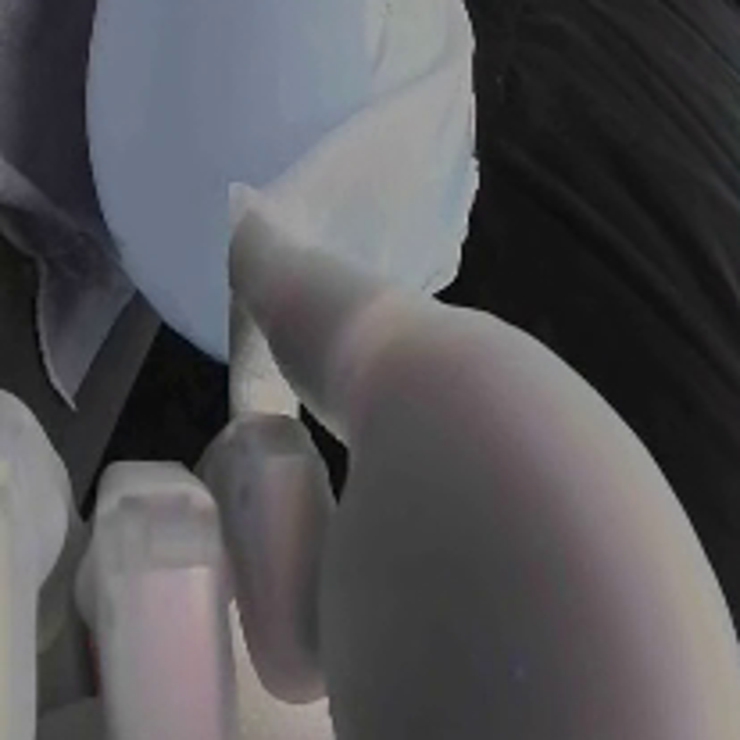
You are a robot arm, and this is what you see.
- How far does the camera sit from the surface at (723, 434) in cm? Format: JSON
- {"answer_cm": 107.3}
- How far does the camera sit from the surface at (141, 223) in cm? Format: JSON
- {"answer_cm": 15.9}
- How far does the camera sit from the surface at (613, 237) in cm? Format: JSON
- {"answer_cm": 108.3}
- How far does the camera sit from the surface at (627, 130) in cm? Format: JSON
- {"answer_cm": 119.8}
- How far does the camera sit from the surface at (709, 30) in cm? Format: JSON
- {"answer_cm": 157.0}
